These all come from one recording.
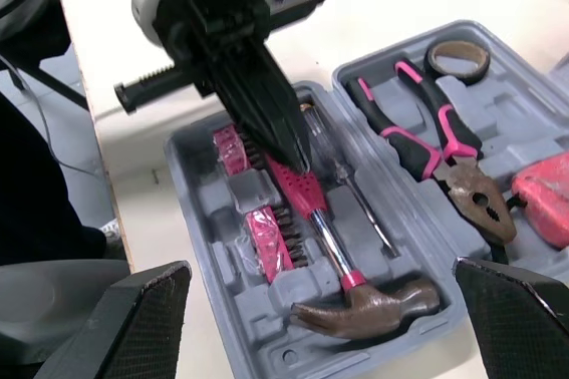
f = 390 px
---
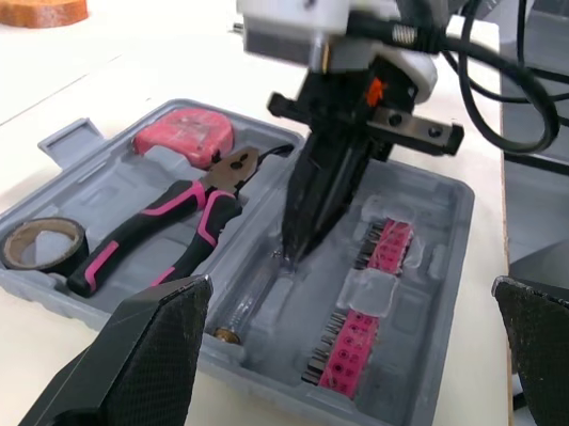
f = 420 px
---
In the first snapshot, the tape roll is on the right.
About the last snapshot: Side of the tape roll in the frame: left.
